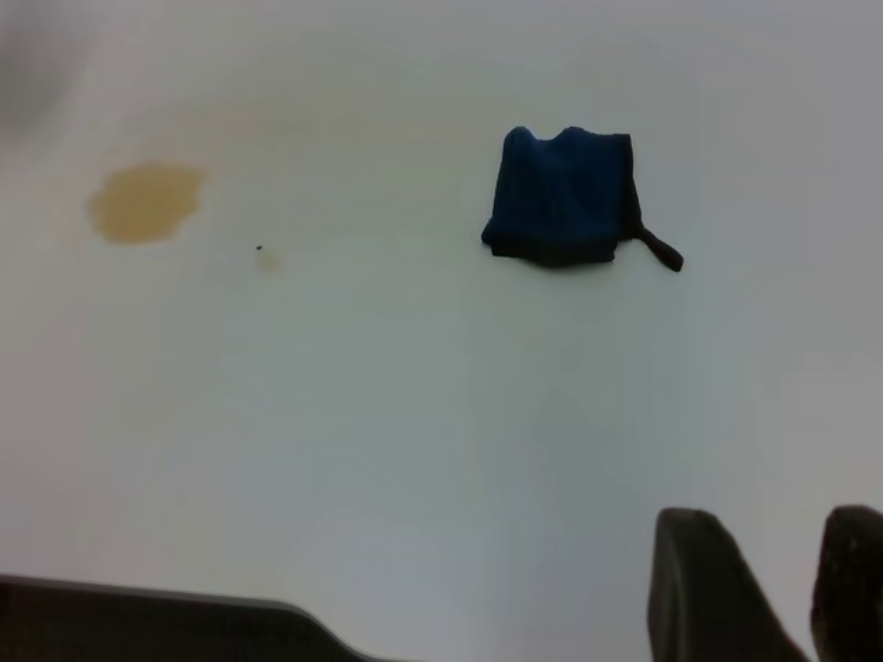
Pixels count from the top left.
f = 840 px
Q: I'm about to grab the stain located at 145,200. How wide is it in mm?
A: 79 millimetres
